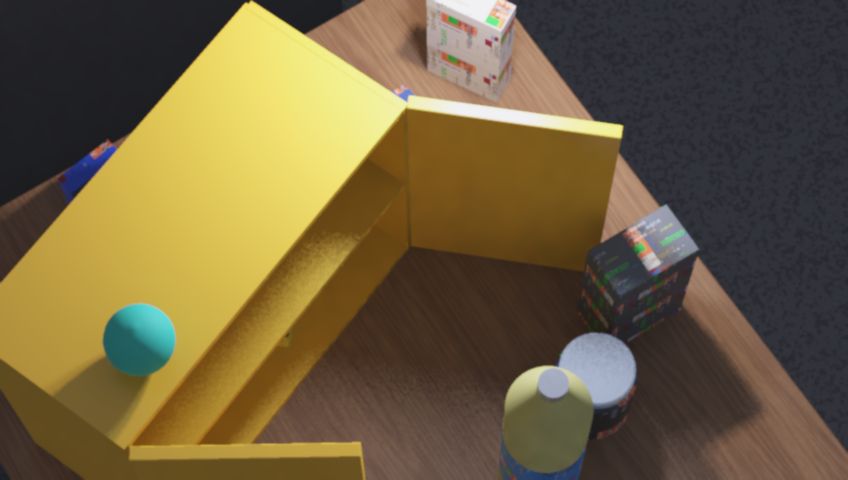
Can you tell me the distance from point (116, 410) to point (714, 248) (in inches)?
62.46

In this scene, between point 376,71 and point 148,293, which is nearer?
point 148,293

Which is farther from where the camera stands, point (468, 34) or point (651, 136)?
point (651, 136)

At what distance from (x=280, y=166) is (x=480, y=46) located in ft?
1.334

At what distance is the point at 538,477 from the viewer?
2.025 m

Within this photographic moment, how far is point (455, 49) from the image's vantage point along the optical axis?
2.276 meters

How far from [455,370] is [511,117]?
0.388m

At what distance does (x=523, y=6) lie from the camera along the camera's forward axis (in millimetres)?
3388

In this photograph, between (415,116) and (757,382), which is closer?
(415,116)

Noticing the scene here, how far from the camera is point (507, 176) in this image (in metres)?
2.053

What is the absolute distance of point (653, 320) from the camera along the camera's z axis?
2.212 meters

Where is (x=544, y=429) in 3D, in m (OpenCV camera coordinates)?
(0.117, 0.185, 1.918)

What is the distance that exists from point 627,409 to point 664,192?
3.790ft

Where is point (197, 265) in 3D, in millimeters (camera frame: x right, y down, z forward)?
(-216, 24, 1880)

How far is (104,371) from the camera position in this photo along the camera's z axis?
183.9cm

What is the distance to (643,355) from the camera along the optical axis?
222.0cm

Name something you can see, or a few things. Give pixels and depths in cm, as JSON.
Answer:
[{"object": "bottle", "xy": [545, 426], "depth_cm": 191.5}, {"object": "box", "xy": [637, 276], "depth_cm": 206.3}]

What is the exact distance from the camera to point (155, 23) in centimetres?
287.8
